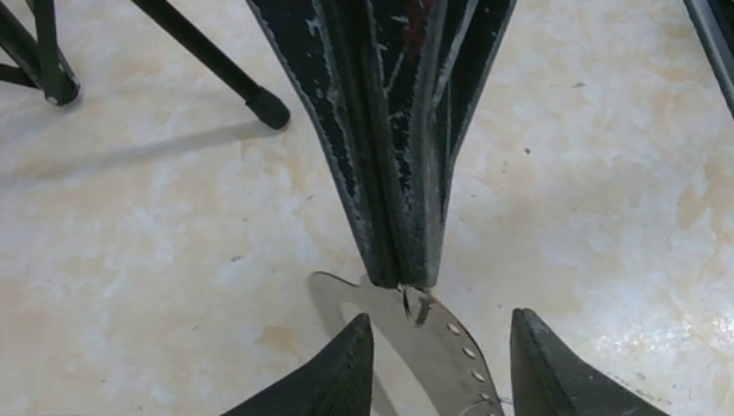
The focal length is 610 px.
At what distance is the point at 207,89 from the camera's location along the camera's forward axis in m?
0.440

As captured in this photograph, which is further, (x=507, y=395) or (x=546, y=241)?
(x=546, y=241)

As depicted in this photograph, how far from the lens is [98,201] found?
1.330 feet

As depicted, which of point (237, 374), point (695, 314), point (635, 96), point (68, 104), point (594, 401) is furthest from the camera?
point (68, 104)

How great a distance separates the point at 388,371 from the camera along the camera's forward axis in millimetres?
306

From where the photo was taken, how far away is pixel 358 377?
0.109 metres

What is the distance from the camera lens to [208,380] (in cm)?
32.6

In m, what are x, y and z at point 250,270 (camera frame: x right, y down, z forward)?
(-0.065, 0.036, 0.355)

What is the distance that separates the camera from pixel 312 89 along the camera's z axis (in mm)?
105

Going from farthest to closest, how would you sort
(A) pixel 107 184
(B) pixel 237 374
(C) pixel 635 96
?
(A) pixel 107 184 > (C) pixel 635 96 > (B) pixel 237 374

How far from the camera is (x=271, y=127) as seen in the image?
40.5cm

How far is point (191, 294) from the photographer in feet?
1.165

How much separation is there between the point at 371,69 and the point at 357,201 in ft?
0.083

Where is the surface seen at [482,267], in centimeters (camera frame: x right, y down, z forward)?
(6.3, 3.3, 32.6)

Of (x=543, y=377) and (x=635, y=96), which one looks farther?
(x=635, y=96)

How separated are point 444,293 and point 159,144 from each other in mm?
220

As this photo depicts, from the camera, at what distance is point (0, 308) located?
1.238 feet

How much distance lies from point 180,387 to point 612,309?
0.230 meters

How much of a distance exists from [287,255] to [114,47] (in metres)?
0.238

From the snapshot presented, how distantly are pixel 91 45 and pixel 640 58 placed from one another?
0.396 m

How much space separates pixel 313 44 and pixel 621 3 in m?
0.376

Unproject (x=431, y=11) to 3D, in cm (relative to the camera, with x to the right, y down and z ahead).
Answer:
(1.0, -2.9, 9.2)

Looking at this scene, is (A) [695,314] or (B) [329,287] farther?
(B) [329,287]
